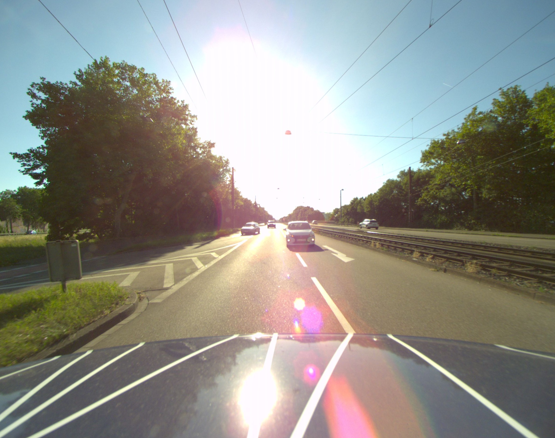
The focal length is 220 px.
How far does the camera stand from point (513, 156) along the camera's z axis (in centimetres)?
2664

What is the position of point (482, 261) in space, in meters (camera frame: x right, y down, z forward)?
(7.48, 1.56, 8.15)

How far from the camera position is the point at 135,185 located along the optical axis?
2335 centimetres

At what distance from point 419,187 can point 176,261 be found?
45.9 meters

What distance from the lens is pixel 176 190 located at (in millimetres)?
32649

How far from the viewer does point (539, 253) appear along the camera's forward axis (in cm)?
972

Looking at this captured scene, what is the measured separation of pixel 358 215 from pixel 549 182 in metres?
44.1

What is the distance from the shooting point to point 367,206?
55188 mm

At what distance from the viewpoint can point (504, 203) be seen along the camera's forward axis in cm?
2612

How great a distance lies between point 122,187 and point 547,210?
1606 inches

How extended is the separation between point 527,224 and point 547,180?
504 cm

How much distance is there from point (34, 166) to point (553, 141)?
4492cm

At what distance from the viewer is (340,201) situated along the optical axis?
258 feet

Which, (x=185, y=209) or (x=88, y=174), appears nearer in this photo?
(x=88, y=174)

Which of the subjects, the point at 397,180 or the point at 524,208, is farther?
the point at 397,180

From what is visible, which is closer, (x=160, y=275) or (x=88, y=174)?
(x=160, y=275)

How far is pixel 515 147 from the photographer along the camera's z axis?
995 inches

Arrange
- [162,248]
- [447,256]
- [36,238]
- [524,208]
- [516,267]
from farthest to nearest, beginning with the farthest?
1. [36,238]
2. [524,208]
3. [162,248]
4. [447,256]
5. [516,267]

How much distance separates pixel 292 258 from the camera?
31.7ft

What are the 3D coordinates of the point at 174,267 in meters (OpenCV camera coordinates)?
(-3.95, 1.86, 8.37)

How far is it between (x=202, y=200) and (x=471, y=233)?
112 feet

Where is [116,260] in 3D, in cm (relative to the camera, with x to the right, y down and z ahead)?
(-849, 217, 1159)

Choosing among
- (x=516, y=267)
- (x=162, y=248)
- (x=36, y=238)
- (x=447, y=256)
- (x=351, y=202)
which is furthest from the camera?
(x=351, y=202)
